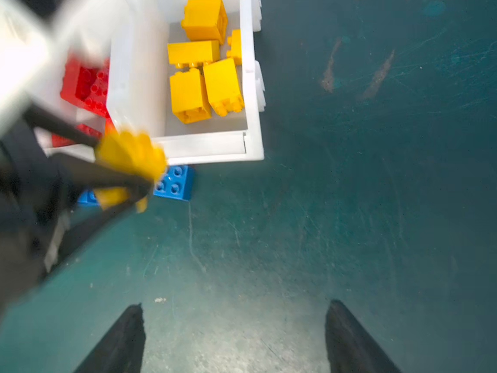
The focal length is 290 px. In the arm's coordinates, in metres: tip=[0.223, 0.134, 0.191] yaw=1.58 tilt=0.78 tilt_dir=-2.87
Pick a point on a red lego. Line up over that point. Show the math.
Red lego: pixel (83, 93)
Spot straight below the gripper: (273, 272)
Gap right in the picture ~ -0.208 m
Gap up in the picture ~ 0.181 m
Picture right, in the arm's axes = (cos(yaw), sin(yaw)) = (cos(1.58), sin(1.58)) = (-0.009, 1.000)
Picture up, in the arm's axes = (-sin(yaw), cos(yaw)) = (-1.000, -0.009)
Move = gap right * picture right + gap up * picture up = -0.208 * (-0.009, 1.000) + 0.181 * (-1.000, -0.009) = (-0.179, -0.210) m
Goal = tip + move = (0.223, 0.134) + (-0.179, -0.210) = (0.044, -0.076) m
Length of the move = sqrt((-0.179)**2 + (-0.210)**2) = 0.276 m
Lined up to begin with (within 0.02 m)? 0.276 >= 0.02, so no
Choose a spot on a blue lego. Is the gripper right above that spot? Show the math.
Blue lego: pixel (175, 185)
Spot straight below the gripper: (273, 272)
Gap right in the picture ~ -0.088 m
Gap up in the picture ~ 0.075 m
Picture right, in the arm's axes = (cos(yaw), sin(yaw)) = (cos(1.58), sin(1.58)) = (-0.009, 1.000)
Picture up, in the arm's axes = (-sin(yaw), cos(yaw)) = (-1.000, -0.009)
Move = gap right * picture right + gap up * picture up = -0.088 * (-0.009, 1.000) + 0.075 * (-1.000, -0.009) = (-0.074, -0.089) m
Goal = tip + move = (0.223, 0.134) + (-0.074, -0.089) = (0.149, 0.045) m
Length of the move = sqrt((-0.074)**2 + (-0.089)**2) = 0.116 m
Lined up (within 0.02 m)? 0.116 >= 0.02, so no
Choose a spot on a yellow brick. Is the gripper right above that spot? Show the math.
Yellow brick: pixel (190, 104)
Spot straight below the gripper: (273, 272)
Gap right in the picture ~ -0.072 m
Gap up in the picture ~ 0.149 m
Picture right, in the arm's axes = (cos(yaw), sin(yaw)) = (cos(1.58), sin(1.58)) = (-0.009, 1.000)
Picture up, in the arm's axes = (-sin(yaw), cos(yaw)) = (-1.000, -0.009)
Move = gap right * picture right + gap up * picture up = -0.072 * (-0.009, 1.000) + 0.149 * (-1.000, -0.009) = (-0.148, -0.073) m
Goal = tip + move = (0.223, 0.134) + (-0.148, -0.073) = (0.075, 0.061) m
Length of the move = sqrt((-0.148)**2 + (-0.073)**2) = 0.165 m
Lined up (within 0.02 m)? 0.165 >= 0.02, so no
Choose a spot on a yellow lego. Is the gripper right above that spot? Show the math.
Yellow lego: pixel (204, 15)
Spot straight below the gripper: (273, 272)
Gap right in the picture ~ -0.057 m
Gap up in the picture ~ 0.239 m
Picture right, in the arm's axes = (cos(yaw), sin(yaw)) = (cos(1.58), sin(1.58)) = (-0.009, 1.000)
Picture up, in the arm's axes = (-sin(yaw), cos(yaw)) = (-1.000, -0.009)
Move = gap right * picture right + gap up * picture up = -0.057 * (-0.009, 1.000) + 0.239 * (-1.000, -0.009) = (-0.238, -0.059) m
Goal = tip + move = (0.223, 0.134) + (-0.238, -0.059) = (-0.015, 0.075) m
Length of the move = sqrt((-0.238)**2 + (-0.059)**2) = 0.245 m
Lined up (within 0.02 m)? 0.245 >= 0.02, so no
